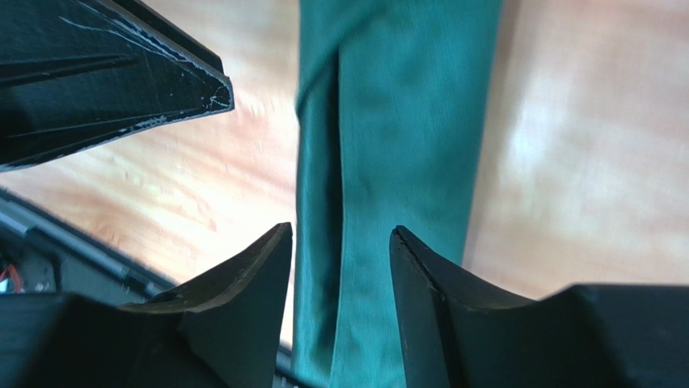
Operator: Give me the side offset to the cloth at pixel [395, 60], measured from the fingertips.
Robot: 25 mm right.
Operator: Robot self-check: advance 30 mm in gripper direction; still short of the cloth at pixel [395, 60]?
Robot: Yes.
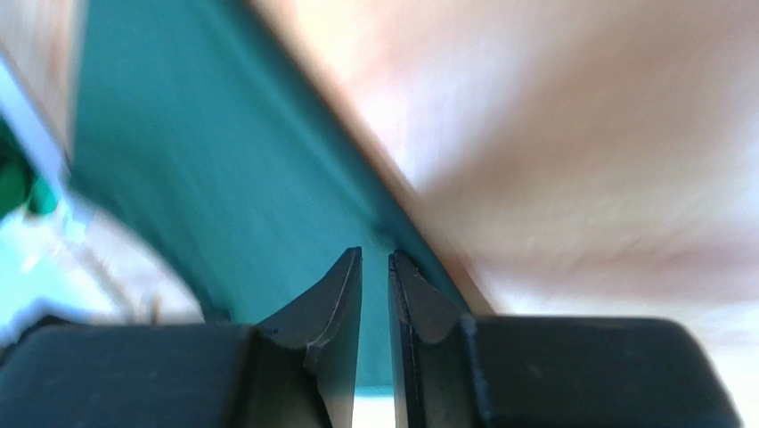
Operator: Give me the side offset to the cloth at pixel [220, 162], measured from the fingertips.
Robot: 83 mm left.
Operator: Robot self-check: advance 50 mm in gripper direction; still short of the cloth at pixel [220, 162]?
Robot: Yes.
